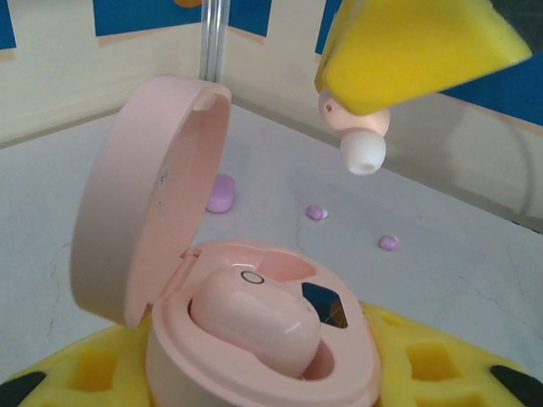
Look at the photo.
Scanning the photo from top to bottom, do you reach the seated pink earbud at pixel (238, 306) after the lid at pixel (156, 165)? yes
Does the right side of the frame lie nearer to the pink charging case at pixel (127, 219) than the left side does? no
